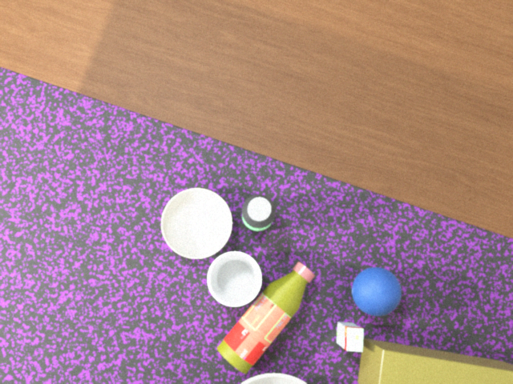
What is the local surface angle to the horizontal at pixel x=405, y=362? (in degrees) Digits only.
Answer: 0
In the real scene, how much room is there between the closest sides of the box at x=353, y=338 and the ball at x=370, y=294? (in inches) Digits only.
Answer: 0.8
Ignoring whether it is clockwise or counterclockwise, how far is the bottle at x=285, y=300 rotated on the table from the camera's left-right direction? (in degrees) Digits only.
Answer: 50
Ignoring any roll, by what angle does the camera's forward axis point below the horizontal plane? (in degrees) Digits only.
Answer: 82
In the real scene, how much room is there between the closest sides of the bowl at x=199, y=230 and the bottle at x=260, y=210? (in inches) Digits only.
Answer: 0.6
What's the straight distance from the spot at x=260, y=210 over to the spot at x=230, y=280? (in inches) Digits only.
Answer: 5.2
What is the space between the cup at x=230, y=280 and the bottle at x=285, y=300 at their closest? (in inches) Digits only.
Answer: 0.4
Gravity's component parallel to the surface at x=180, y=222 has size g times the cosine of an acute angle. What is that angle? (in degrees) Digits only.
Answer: 89
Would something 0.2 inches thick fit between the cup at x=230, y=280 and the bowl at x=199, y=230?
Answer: yes
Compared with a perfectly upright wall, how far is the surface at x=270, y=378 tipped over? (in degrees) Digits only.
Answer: 37
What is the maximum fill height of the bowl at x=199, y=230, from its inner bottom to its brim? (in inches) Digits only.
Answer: 1.0
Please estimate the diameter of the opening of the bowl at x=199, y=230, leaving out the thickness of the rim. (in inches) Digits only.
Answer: 3.8
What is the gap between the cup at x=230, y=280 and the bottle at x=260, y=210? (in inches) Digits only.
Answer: 1.5
